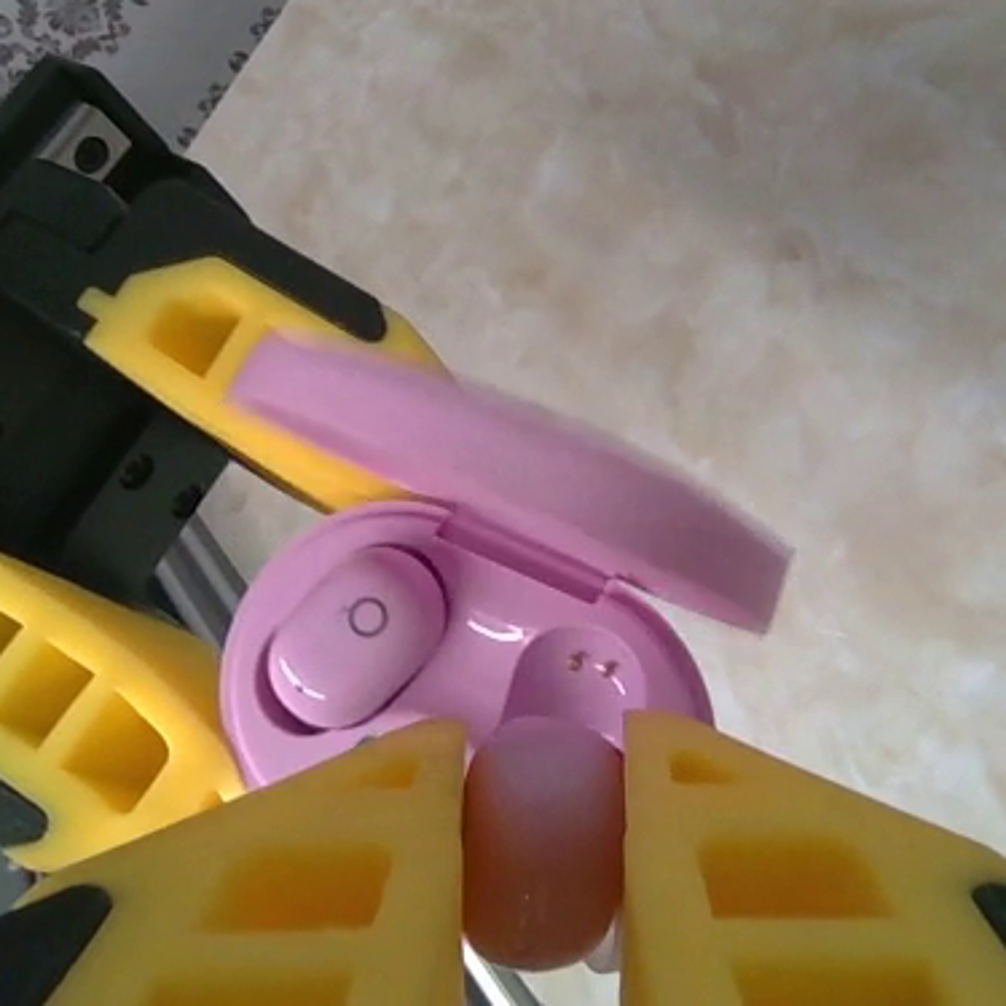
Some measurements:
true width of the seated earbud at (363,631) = 1.4 cm
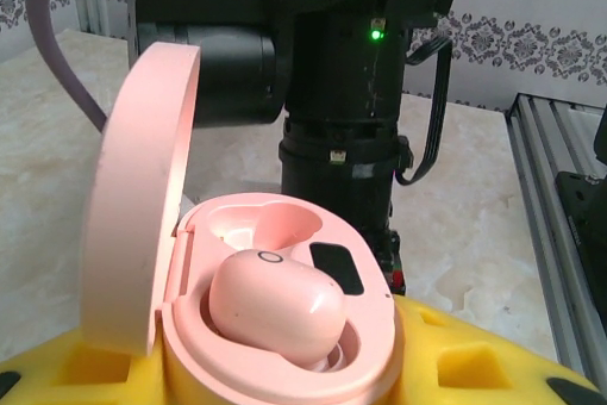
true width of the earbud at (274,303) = 1.4 cm
